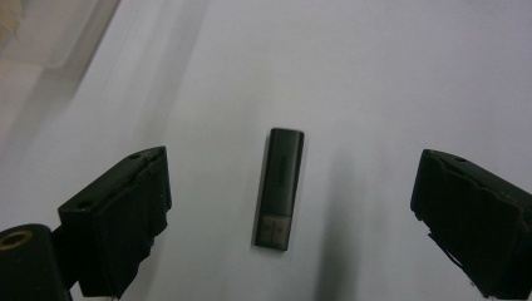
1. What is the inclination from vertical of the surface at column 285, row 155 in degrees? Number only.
89
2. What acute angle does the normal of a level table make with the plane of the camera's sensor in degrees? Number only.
70
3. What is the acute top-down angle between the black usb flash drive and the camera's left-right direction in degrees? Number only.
82
